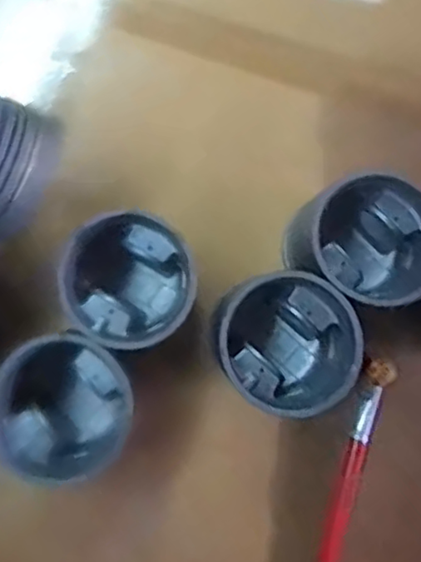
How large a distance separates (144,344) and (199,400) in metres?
0.125

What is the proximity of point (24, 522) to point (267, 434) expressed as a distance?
0.672 feet

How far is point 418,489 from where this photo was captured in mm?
536

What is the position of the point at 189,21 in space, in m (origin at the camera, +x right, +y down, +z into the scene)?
(-0.020, -0.244, 0.529)

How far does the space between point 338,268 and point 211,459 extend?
0.195 m

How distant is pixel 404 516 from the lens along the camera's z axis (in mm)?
532

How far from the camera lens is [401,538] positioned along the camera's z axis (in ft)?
1.723

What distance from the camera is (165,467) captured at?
1.687 ft

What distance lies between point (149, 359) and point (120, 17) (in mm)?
306

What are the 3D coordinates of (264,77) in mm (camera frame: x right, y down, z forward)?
(50, -191, 540)

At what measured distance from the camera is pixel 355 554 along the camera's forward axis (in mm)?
541

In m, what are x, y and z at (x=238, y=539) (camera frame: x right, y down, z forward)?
(0.019, 0.195, 0.512)

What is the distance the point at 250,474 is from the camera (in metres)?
0.511

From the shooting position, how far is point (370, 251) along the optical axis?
0.483 m

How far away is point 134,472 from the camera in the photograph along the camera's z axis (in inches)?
20.22

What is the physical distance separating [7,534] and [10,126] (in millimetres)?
330

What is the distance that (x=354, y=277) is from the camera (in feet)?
1.413

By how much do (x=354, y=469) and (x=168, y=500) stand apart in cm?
14.8

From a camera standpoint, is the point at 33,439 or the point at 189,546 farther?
the point at 189,546

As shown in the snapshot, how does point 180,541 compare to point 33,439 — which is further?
point 180,541
